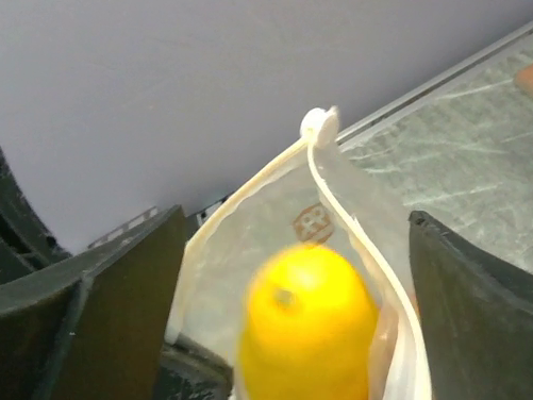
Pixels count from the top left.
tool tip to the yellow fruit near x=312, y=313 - 0.04 m
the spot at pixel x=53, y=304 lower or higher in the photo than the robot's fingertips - lower
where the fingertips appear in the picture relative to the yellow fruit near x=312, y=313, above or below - above
